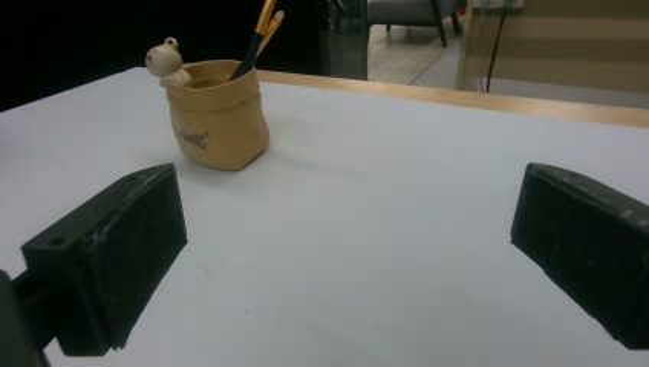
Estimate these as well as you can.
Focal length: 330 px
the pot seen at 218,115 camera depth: 26.3 cm
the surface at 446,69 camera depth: 254.9 cm
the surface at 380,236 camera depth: 21.6 cm
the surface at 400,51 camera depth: 306.4 cm
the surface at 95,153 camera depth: 34.5 cm
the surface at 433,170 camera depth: 27.0 cm
